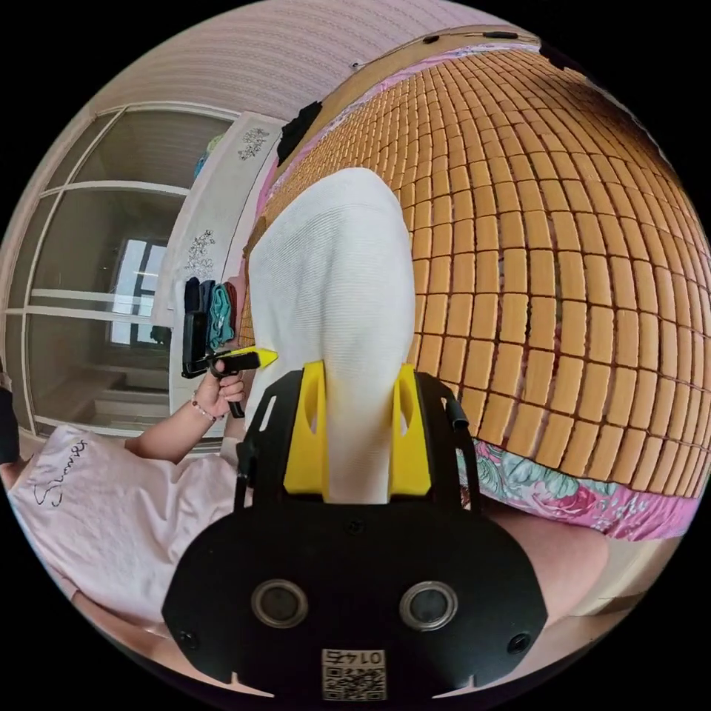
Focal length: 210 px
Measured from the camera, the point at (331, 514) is 1.8 inches away.
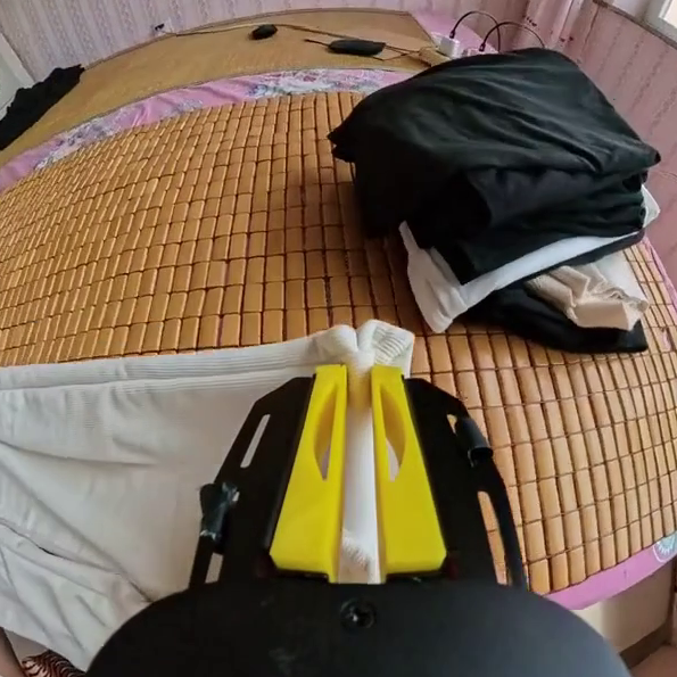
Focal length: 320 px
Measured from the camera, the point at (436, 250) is 10.8 inches away.
